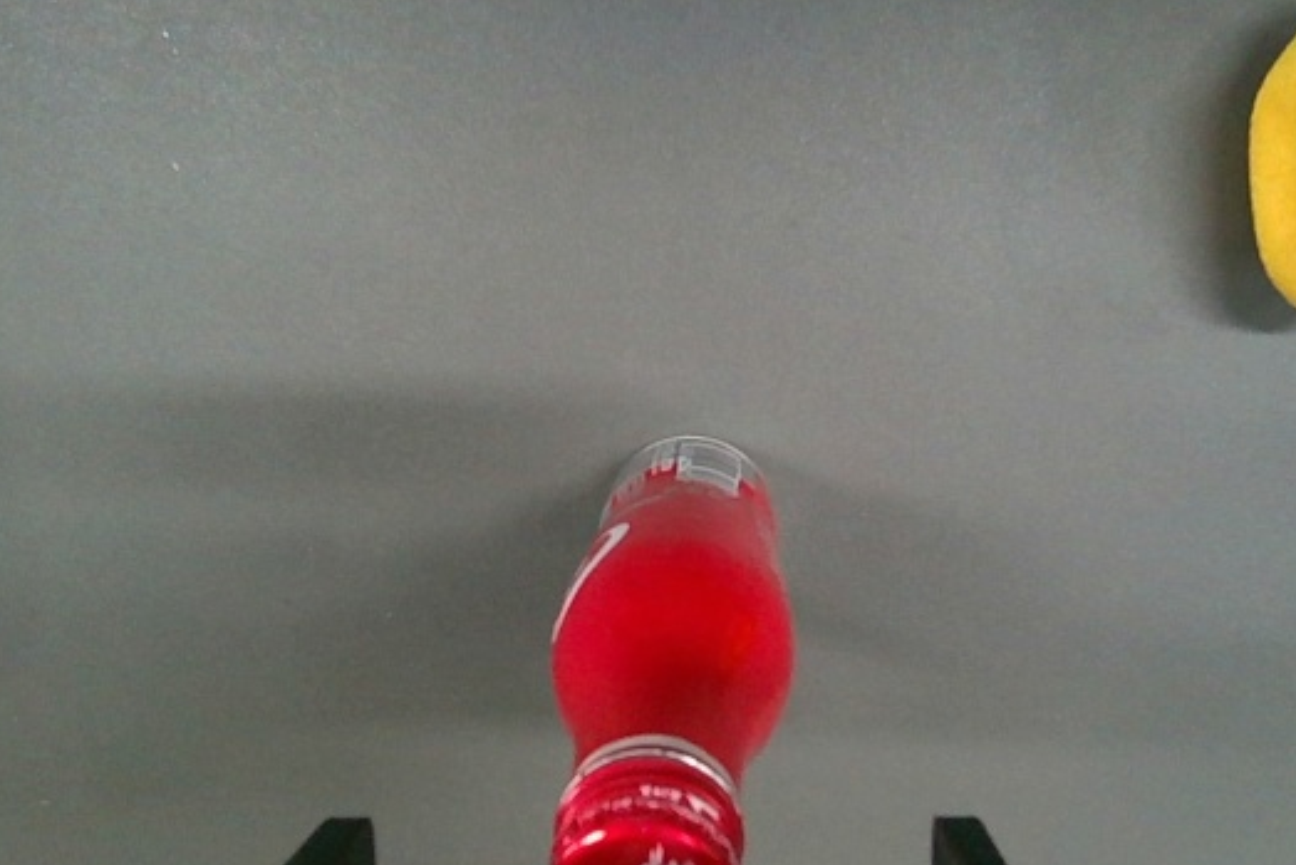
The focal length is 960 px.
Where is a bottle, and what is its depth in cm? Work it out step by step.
Location: (672, 630)
Opposite edges: (557, 702), (780, 705)
Size in pixels = sqrt((780 - 557)^2 + (705 - 702)^2) = 223 px
Physical size: about 4.1 cm
Depth = focal length * physical size / size in pixels = 960 * 4.1 / 223 = 17.7 cm
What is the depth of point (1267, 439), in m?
0.30
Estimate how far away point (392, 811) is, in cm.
33.3
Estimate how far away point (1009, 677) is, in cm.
31.8
